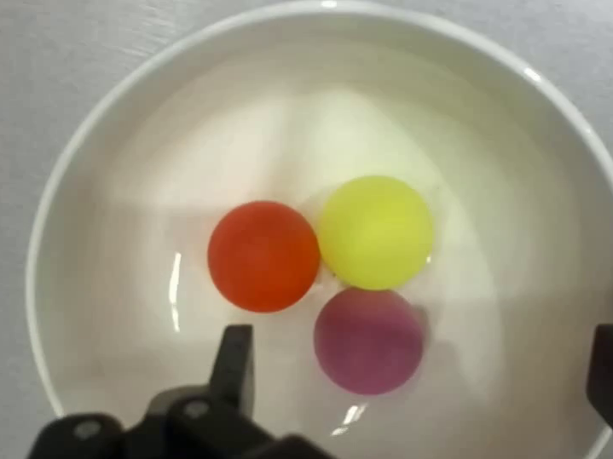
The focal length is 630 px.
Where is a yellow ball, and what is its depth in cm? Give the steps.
Location: (378, 231)
Edge pixels: (317, 232), (436, 232)
Size in the image = 436 - 317 = 119 px
Actual size ≈ 3.9 cm
Distance = focal length * actual size / size in the image = 630 * 3.9 / 119 = 20.6 cm
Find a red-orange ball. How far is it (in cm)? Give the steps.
Location: (264, 257)
Edge pixels: (207, 257), (320, 257)
Size in the image = 320 - 207 = 113 px
Actual size ≈ 3.8 cm
Distance = focal length * actual size / size in the image = 630 * 3.8 / 113 = 21.2 cm
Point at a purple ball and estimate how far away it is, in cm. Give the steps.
Location: (368, 349)
Edge pixels: (314, 338), (423, 347)
Size in the image = sqrt((423 - 314)^2 + (347 - 338)^2) = 109 px
Actual size ≈ 3.7 cm
Distance = focal length * actual size / size in the image = 630 * 3.7 / 109 = 21.4 cm
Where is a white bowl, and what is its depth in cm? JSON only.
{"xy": [508, 161], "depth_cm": 19.3}
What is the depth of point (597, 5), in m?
0.215
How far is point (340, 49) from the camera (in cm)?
17.4
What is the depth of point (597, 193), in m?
0.168
